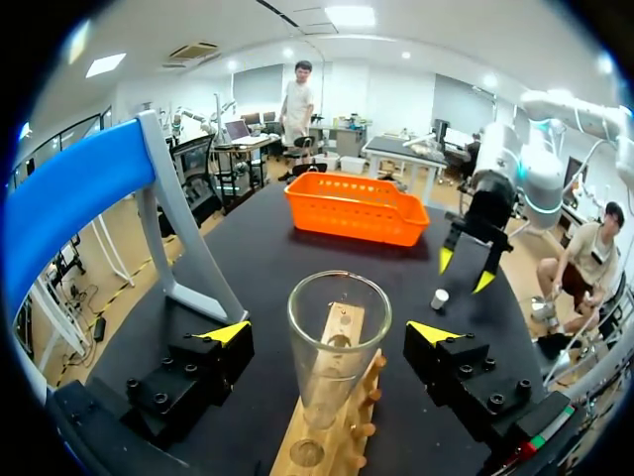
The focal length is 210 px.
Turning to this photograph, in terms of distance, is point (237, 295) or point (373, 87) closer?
point (237, 295)

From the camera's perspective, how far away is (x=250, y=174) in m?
2.389

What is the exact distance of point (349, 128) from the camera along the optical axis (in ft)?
11.167

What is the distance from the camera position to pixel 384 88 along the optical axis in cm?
370.5

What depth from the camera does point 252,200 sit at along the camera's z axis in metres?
0.568

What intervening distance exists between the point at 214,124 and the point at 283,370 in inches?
119.06

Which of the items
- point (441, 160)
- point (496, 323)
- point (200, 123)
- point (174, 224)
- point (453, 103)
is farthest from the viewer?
point (453, 103)

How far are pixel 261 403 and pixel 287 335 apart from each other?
9.7cm

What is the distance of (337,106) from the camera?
13.726 feet

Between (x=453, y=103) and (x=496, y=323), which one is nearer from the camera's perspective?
(x=496, y=323)

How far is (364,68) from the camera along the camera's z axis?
3468mm

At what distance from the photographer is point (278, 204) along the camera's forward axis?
1.794ft

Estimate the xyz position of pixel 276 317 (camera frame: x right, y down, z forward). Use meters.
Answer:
(-0.069, 0.095, 0.271)

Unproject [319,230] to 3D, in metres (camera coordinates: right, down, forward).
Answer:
(-0.016, -0.037, 0.445)

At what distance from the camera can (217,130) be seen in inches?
85.64

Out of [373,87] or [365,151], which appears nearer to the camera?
[365,151]

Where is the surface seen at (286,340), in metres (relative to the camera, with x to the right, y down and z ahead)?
(-0.051, 0.117, 0.244)

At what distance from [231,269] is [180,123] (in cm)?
269.9

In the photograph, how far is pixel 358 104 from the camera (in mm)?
4052

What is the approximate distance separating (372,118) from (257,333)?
5206mm

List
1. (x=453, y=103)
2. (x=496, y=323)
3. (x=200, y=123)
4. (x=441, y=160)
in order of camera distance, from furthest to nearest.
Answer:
(x=453, y=103) → (x=200, y=123) → (x=441, y=160) → (x=496, y=323)

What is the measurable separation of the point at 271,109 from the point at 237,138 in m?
3.724

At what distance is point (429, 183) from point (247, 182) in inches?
82.06
